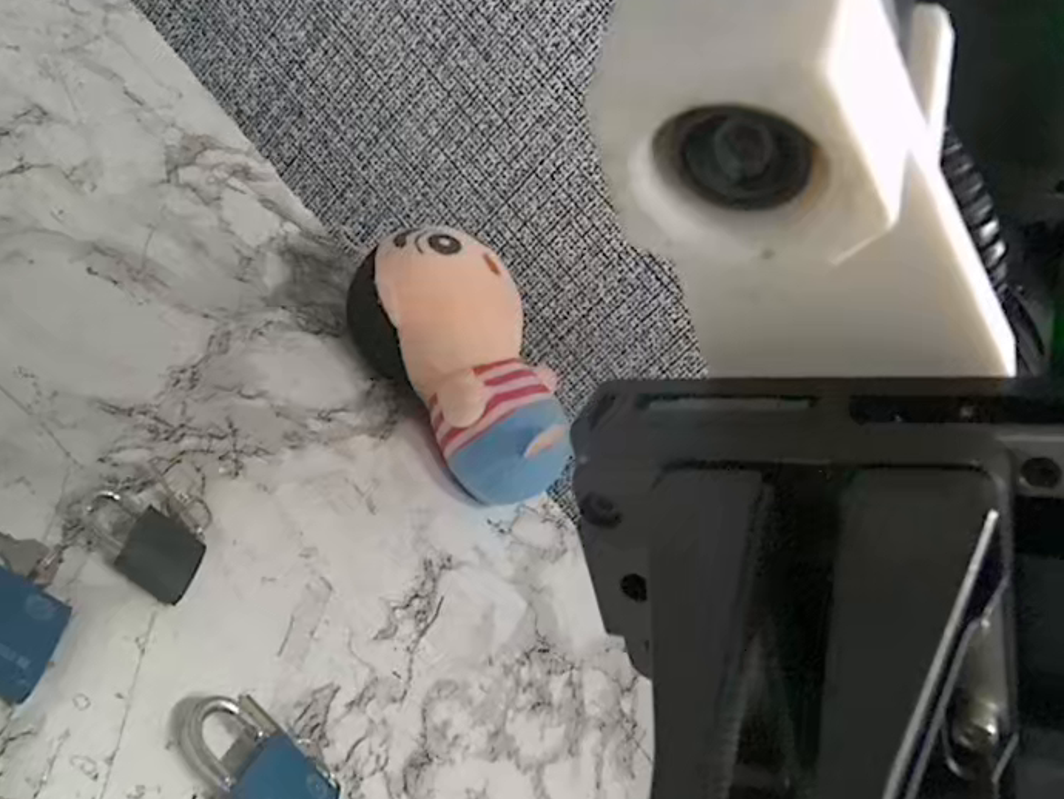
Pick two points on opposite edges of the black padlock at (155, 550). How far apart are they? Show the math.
Real span: about 5.0 cm
Edge pixels: (91, 504), (194, 578)
Apparent span = sqrt((194 - 91)^2 + (578 - 504)^2) = 127 px
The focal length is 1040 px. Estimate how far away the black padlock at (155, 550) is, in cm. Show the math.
Depth = focal length * real span / apparent span = 1040 * 5.0 / 127 = 40.9 cm
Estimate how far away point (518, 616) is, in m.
0.59
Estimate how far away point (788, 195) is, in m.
0.13
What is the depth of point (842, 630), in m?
0.14
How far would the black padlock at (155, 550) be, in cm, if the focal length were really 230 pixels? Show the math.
Depth = focal length * real span / apparent span = 230 * 5.0 / 127 = 9.1 cm
